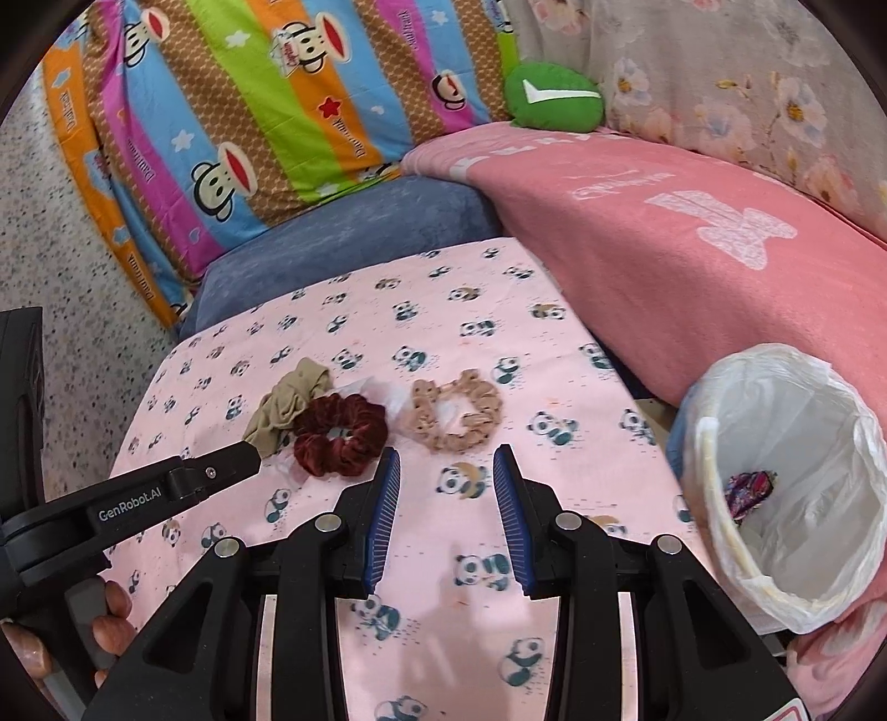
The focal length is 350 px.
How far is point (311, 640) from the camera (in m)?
0.04
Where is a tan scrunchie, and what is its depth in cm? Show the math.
Location: (478, 391)
Edges: (408, 422), (501, 403)
Span in pixels = sqrt((501 - 408)**2 + (422 - 403)**2) = 95 px
True span ~ 7.3 cm
Depth = focal length * true span / span in pixels = 350 * 7.3 / 95 = 26.9 cm
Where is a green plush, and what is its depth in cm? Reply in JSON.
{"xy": [574, 108], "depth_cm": 85.1}
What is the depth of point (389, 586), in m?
0.19
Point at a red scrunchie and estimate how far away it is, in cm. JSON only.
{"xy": [346, 456], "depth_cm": 24.3}
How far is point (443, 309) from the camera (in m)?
0.38
